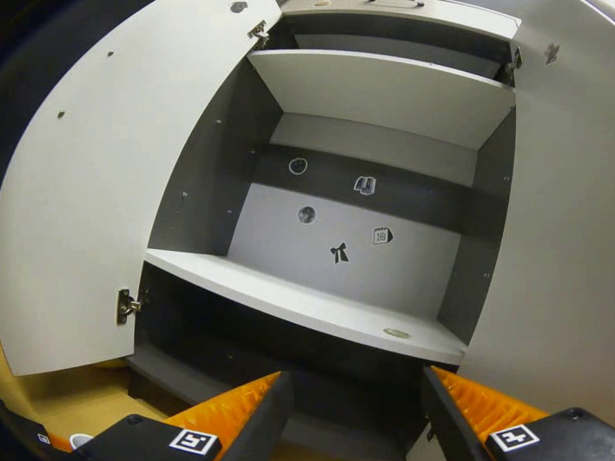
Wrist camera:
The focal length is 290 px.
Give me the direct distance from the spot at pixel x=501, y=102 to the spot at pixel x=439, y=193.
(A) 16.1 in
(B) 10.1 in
(B)

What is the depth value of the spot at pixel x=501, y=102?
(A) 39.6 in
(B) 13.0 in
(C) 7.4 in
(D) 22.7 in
(B)

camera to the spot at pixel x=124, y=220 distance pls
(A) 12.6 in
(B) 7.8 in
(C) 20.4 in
(A)

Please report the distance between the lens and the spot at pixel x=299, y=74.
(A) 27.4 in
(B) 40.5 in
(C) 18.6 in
(C)

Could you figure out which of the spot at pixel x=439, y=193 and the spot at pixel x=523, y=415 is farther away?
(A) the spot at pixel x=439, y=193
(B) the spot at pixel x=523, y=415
(A)

